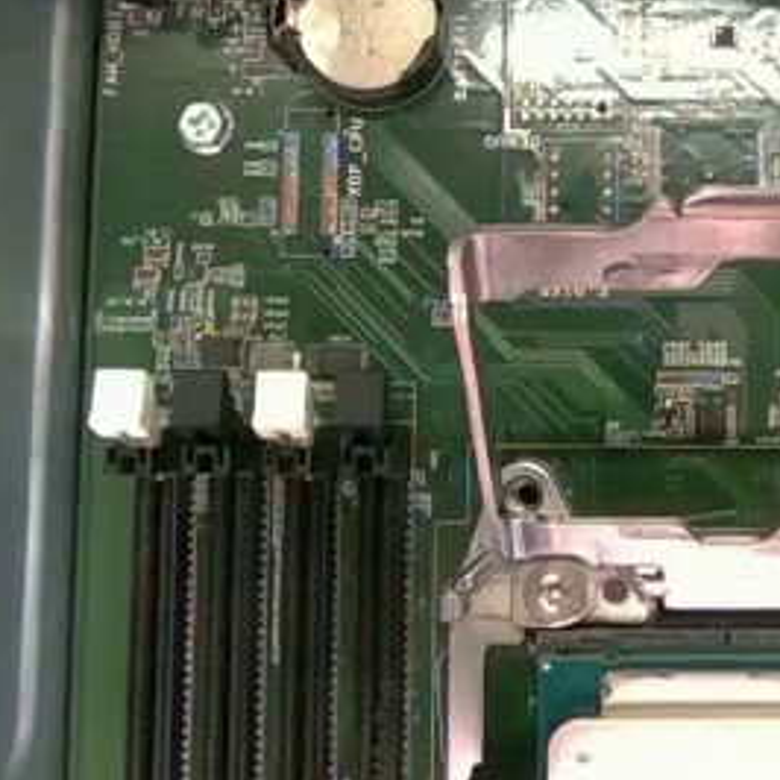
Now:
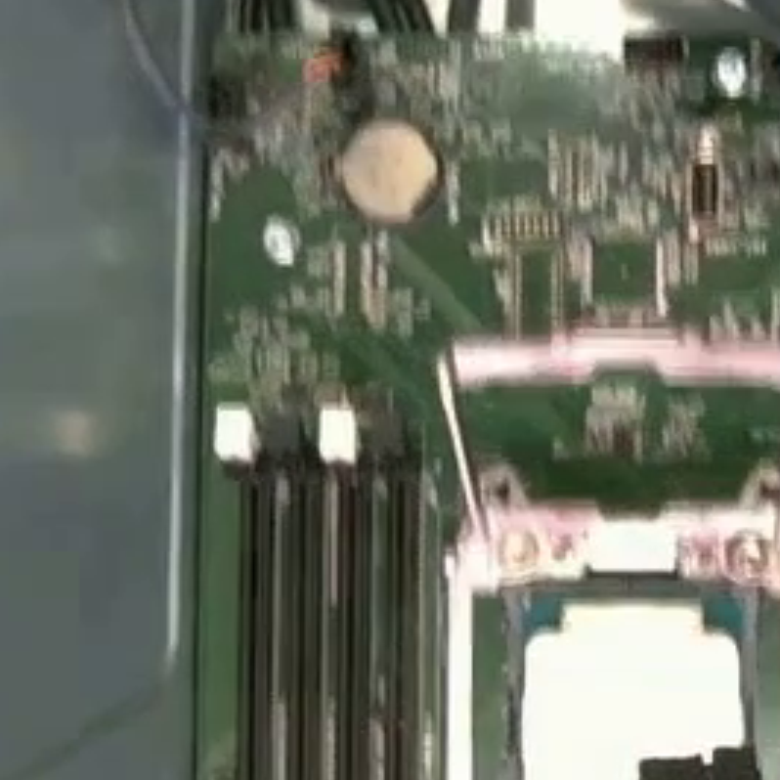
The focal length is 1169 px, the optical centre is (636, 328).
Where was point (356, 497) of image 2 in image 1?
[311, 499]
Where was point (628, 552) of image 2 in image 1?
[722, 583]
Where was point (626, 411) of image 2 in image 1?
[713, 375]
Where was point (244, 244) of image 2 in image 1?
[151, 130]
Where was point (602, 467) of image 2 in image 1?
[679, 460]
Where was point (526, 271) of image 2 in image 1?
[566, 173]
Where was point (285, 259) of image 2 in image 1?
[211, 147]
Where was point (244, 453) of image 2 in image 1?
[138, 430]
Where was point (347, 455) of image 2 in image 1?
[297, 434]
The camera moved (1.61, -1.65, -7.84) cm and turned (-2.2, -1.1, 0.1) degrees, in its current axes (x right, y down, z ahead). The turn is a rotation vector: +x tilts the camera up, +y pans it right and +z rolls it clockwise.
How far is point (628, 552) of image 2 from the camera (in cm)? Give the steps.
Same point in image 1: (722, 583)
Lens distortion: small
Without the rotation = (722, 583) rotated by (2.2, 1.1, -0.1) degrees = (744, 537)
Disparity in x = 744 − 628 = 116 px
Pixels from centre = 744 − 636 = 108 px
Depth = (focal length × move right − pixels from centre × move ahead) / disparity = (1169 × 1.61 − 108 × (-7.84)) / 116 = (1882.09 − (-846.72)) / 116 = 2728.81 / 116 = 23.5 cm
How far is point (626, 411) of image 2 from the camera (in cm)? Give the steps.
Same point in image 1: (713, 375)
Lens distortion: small
Without the rotation = (713, 375) rotated by (2.2, 1.1, -0.1) degrees = (736, 330)
Disparity in x = 736 − 626 = 110 px
Pixels from centre = 736 − 636 = 100 px
Depth = (focal length × move right − pixels from centre × move ahead) / disparity = (1169 × 1.61 − 100 × (-7.84)) / 110 = (1882.09 − (-784)) / 110 = 2666.09 / 110 = 24.2 cm
